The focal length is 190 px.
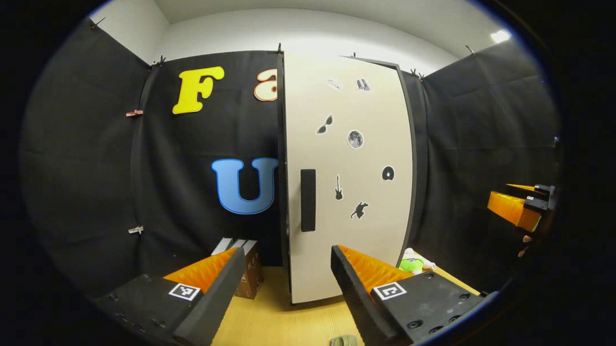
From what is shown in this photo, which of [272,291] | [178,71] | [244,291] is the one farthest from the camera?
[178,71]

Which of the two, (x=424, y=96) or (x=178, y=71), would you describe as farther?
(x=424, y=96)

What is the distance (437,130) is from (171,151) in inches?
61.62

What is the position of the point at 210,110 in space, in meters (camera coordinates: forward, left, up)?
(0.790, 0.497, 0.369)

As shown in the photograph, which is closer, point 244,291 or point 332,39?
point 244,291

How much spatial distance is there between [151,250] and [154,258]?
63 mm

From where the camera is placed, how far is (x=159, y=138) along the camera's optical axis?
69.4cm

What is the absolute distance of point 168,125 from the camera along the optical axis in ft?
2.358

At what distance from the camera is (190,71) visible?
28.61 inches

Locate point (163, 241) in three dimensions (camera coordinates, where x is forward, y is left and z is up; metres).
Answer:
(0.691, 0.771, -0.448)

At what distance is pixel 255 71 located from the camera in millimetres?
843

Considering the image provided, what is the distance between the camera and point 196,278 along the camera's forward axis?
0.080 metres

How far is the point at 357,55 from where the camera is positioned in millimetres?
903

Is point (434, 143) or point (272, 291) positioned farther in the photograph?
point (434, 143)

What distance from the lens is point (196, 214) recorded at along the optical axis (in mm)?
775

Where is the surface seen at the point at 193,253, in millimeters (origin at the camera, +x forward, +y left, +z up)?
(766, 613, -522)

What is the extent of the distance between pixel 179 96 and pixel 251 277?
1067 millimetres

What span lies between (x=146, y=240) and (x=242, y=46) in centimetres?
143.9

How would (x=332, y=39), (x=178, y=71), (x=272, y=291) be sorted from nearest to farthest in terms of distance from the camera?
1. (x=272, y=291)
2. (x=178, y=71)
3. (x=332, y=39)

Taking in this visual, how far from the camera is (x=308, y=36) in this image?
87.3 cm

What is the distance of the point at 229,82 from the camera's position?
80.8 cm

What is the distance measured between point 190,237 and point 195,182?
1.162ft

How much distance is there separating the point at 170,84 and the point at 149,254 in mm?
1143
